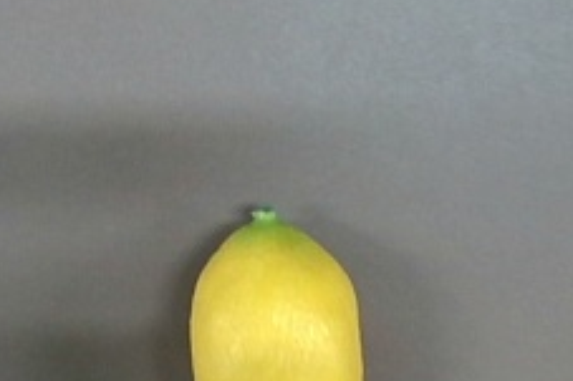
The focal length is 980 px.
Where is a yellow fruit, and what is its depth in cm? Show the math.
Position in the image: (278, 372)
Endpoints: (194, 347), (360, 335)
Size in pixels = √((360 - 194)² + (347 - 335)²) = 166 px
Physical size ≈ 5.6 cm
Depth = focal length · physical size / size in pixels = 980 · 5.6 / 166 = 33.1 cm
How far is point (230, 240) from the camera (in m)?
0.342
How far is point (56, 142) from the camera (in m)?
0.358
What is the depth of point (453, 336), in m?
0.370
